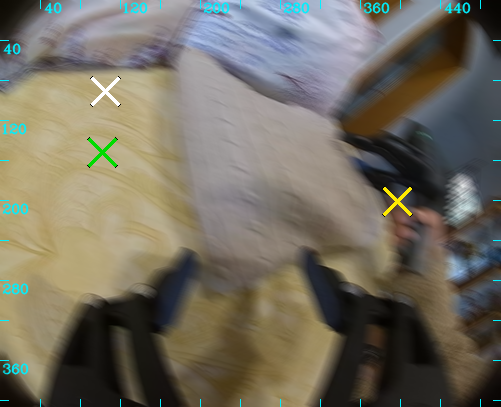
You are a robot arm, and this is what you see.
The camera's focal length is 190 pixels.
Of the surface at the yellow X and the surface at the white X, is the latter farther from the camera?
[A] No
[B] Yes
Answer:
A
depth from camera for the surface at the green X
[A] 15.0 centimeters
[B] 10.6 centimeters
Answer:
B
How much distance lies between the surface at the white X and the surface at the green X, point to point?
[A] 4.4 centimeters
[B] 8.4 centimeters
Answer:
B
